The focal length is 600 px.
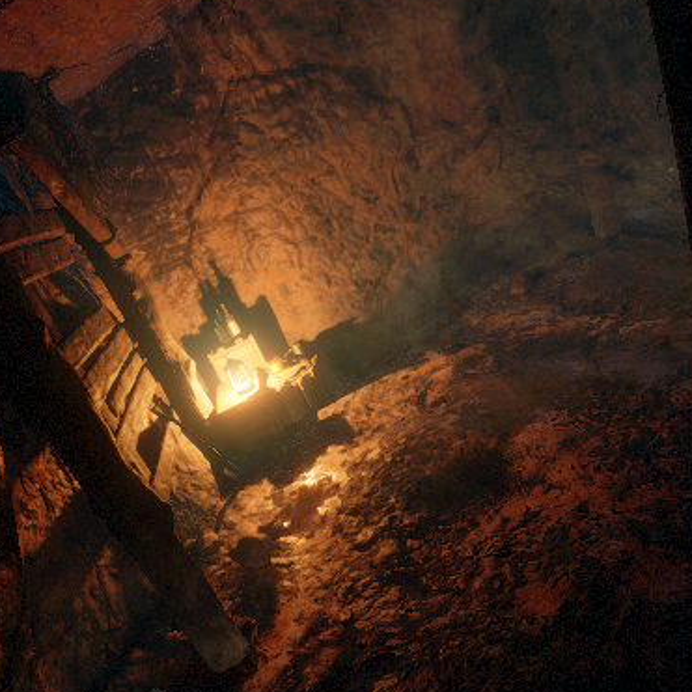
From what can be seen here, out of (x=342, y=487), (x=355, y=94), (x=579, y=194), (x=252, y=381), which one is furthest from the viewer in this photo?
(x=579, y=194)

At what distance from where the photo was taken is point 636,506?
3.99 meters

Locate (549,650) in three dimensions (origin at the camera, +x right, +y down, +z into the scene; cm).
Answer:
(106, 160, 314)

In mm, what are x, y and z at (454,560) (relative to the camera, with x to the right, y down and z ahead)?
(745, 1501, 4147)

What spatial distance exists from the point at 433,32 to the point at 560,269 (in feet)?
10.7

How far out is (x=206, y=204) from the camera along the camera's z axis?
8064mm

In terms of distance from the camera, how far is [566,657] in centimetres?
308

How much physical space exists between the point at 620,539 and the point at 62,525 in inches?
152

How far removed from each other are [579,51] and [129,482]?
753 cm

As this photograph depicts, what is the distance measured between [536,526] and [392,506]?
1.15m

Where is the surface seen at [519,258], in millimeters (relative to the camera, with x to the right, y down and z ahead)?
(2444, -1204, 9312)

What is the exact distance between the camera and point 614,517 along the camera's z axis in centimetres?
394

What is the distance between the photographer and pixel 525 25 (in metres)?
8.10

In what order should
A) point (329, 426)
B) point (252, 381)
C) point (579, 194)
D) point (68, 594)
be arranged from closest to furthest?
point (68, 594)
point (329, 426)
point (252, 381)
point (579, 194)

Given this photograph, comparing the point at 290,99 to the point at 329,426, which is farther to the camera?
the point at 290,99

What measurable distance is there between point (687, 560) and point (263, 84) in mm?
6617

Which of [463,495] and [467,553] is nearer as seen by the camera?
[467,553]

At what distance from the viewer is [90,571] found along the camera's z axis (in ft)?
14.1

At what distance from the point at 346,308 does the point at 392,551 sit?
14.5 ft

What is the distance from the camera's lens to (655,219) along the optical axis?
333 inches

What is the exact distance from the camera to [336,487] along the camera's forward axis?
5.32m

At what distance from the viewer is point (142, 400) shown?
5.45 meters

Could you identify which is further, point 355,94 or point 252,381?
point 355,94
